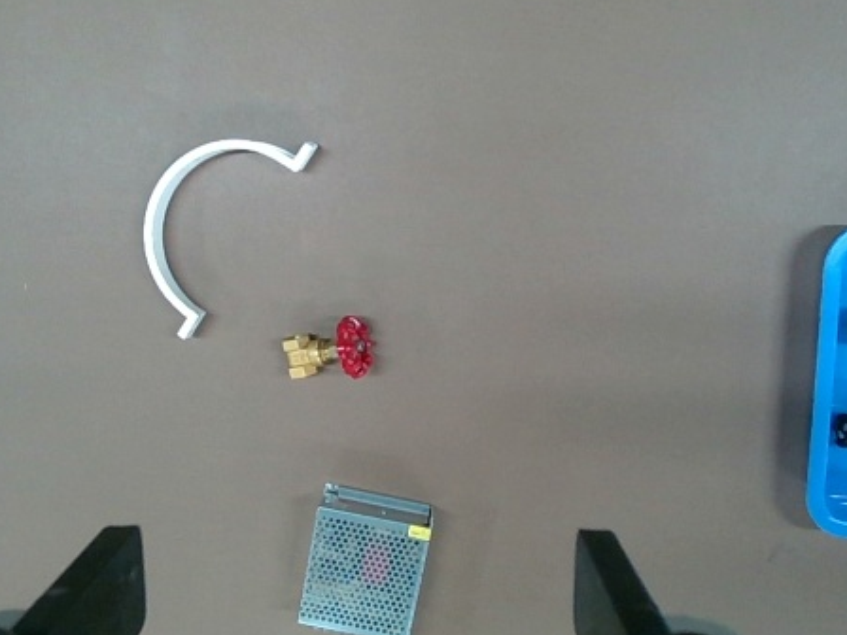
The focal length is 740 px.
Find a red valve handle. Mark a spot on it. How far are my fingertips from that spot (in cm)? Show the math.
Where the fingertips would meet: pixel (359, 570), depth ≈ 16.4 cm
Red valve handle: pixel (354, 346), depth ≈ 60.2 cm
Ahead = object depth - fingertip depth = 60.2 - 16.4 = 43.8 cm
Right of the fingertips ≈ -3.1 cm
Down from the fingertips ≈ -1.9 cm
Distance = sqrt(ahead^2 + right^2 + down^2) = sqrt(43.8^2 + (-3.1)^2 + (-1.9)^2) = 44.0 cm
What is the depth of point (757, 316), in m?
0.623
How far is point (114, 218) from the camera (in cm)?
64.0
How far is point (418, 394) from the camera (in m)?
0.644
